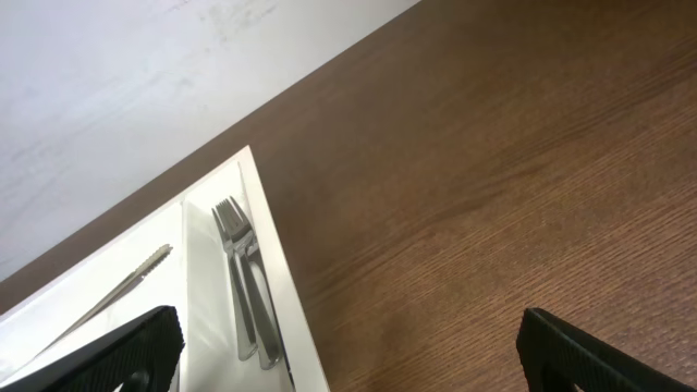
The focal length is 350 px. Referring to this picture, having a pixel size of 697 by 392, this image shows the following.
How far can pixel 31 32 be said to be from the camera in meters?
0.46

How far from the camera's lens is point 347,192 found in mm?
347

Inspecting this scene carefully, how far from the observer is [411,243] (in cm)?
27.5

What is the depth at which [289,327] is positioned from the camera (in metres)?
0.22

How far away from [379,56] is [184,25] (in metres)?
0.28

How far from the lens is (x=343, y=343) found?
24.5cm

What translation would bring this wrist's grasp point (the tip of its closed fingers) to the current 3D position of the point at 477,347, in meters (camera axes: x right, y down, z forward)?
(0.077, 0.055, 0.110)

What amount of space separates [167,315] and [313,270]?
21.7cm

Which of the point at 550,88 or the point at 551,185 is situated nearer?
the point at 551,185

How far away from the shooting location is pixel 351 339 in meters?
0.24

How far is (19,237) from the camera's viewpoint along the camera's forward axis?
59.8cm

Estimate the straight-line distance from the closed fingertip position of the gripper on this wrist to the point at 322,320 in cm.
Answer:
18.1

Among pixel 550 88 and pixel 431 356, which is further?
pixel 550 88

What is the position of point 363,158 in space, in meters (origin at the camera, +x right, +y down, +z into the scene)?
(0.019, -0.038, 0.372)

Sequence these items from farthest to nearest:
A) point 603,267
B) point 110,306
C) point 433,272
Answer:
point 110,306
point 433,272
point 603,267

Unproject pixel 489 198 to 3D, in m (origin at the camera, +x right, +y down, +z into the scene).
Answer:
(0.109, 0.003, 0.268)

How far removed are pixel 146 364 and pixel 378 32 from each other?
0.59 m

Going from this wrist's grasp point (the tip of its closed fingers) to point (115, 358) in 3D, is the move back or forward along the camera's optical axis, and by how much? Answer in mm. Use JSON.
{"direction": "back", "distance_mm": 25}

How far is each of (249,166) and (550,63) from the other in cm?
31.4

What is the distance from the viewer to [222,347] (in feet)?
0.91

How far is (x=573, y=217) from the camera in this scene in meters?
0.23

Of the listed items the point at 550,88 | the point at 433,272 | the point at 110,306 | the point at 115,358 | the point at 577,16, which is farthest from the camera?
the point at 110,306

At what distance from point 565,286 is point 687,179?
10.1 cm

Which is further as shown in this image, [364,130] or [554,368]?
[364,130]

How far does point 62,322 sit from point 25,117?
30.7 cm

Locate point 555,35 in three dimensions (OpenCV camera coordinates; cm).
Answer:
(21.6, -16.4, 35.9)

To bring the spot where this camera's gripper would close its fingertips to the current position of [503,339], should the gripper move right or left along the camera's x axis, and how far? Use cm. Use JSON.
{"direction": "right", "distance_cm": 9.1}
